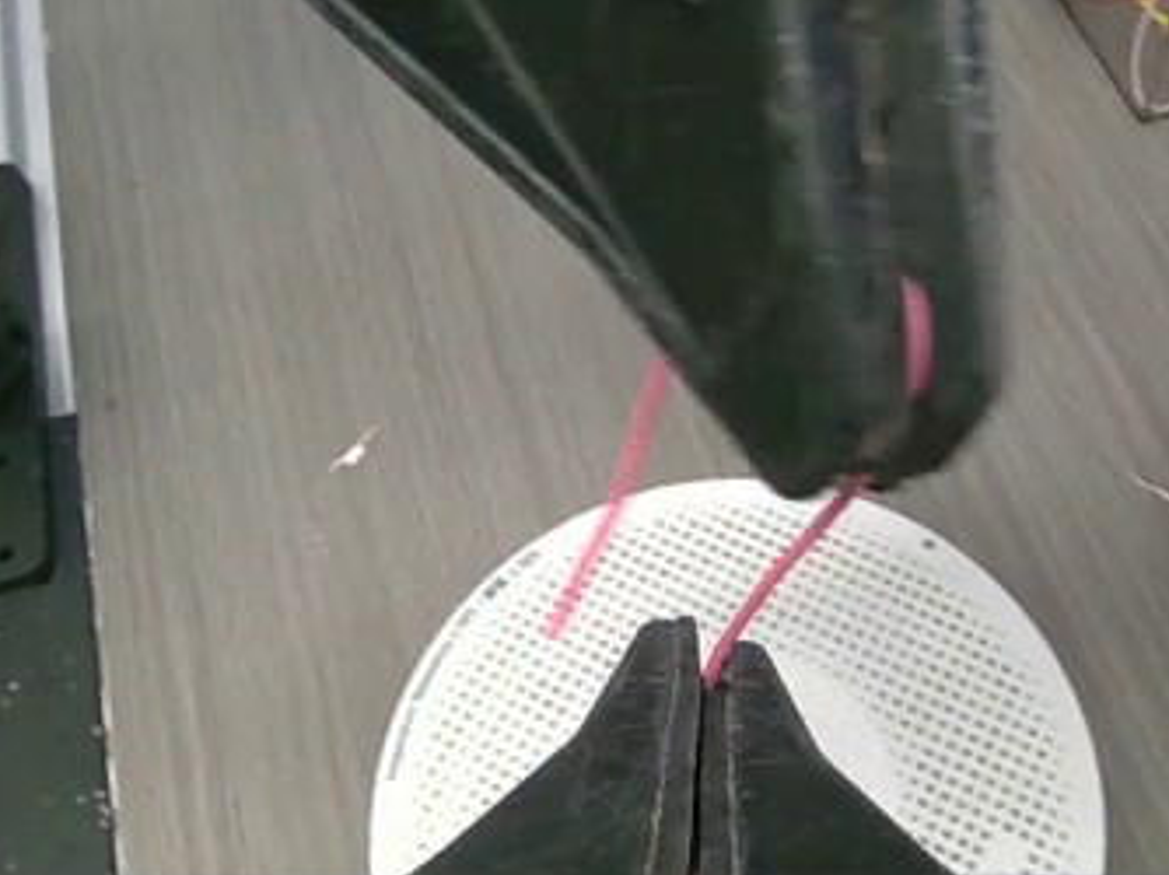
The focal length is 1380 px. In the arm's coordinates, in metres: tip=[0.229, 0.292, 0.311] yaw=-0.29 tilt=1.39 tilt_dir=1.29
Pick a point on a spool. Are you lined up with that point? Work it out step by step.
Spool: at (1002, 712)
Going straight down, the gripper lands at: (700, 664)
Gap right in the image ~ 0.071 m
Gap up in the image ~ 0.080 m, ignoring height (the point only appears below the landing spot because of the viewpoint)
Image right, in the arm's axes = (cos(yaw), sin(yaw)) = (cos(-0.29), sin(-0.29)) = (0.958, -0.286)
Image up, in the arm's axes = (-sin(yaw), cos(yaw)) = (0.286, 0.958)
Move = gap right * image right + gap up * image up = 0.071 * (0.958, -0.286) + 0.080 * (0.286, 0.958) = (0.091, 0.056) m
New position = tip + move = (0.229, 0.292) + (0.091, 0.056) = (0.320, 0.348) m
Length of the move = sqrt(0.091**2 + 0.056**2) = 0.107 m
Lined up (within 0.02 m)? 0.107 >= 0.02, so no
